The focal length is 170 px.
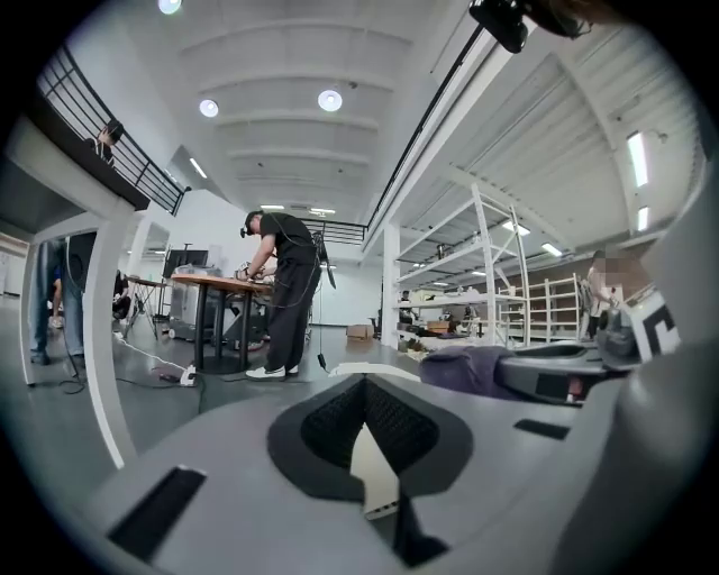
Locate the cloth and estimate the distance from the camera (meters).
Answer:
[466,366], 0.150 meters

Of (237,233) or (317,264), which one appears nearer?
(317,264)

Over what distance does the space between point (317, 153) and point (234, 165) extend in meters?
3.372

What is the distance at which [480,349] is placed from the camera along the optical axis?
158 mm

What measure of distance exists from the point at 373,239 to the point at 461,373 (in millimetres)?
4376

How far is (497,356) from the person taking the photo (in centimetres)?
14.3

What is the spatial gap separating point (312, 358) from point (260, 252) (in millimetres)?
1347

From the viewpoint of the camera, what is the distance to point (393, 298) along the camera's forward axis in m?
2.942

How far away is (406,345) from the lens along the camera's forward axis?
2798 mm

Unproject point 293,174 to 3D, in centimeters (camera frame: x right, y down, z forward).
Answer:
(-267.9, -455.8, 571.0)

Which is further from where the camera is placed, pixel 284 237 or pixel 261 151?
pixel 261 151

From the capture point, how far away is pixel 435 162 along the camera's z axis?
5.545ft

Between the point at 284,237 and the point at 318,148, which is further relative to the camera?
the point at 318,148

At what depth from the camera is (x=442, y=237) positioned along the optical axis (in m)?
2.025

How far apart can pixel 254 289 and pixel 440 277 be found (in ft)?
7.997

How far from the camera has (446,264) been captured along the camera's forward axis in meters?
1.756

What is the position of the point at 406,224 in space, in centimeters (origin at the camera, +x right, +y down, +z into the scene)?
(101.4, -147.7, 362.4)

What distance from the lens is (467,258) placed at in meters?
1.543
